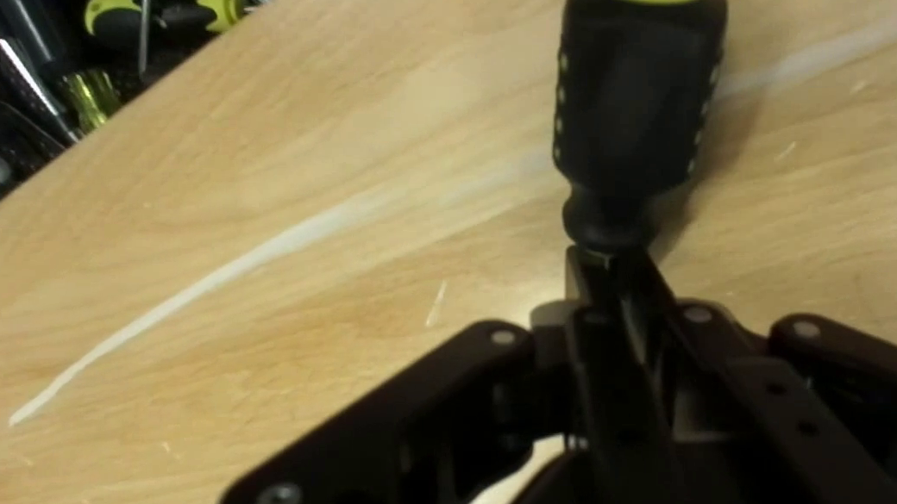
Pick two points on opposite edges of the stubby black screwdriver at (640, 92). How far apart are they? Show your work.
True size ≈ 3.2 cm
Edge pixels: (557, 83), (710, 101)
Size in pixels = √((710 - 557)² + (101 - 83)²) = 154 px
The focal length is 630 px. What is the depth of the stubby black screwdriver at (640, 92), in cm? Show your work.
Distance = focal length × true size / size in pixels = 630 × 3.2 / 154 = 13.1 cm
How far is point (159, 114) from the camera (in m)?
0.189
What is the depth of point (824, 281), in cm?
16.9
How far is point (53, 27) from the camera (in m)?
0.288
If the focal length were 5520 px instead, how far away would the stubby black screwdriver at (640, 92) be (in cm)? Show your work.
Distance = focal length × true size / size in pixels = 5520 × 3.2 / 154 = 114.7 cm
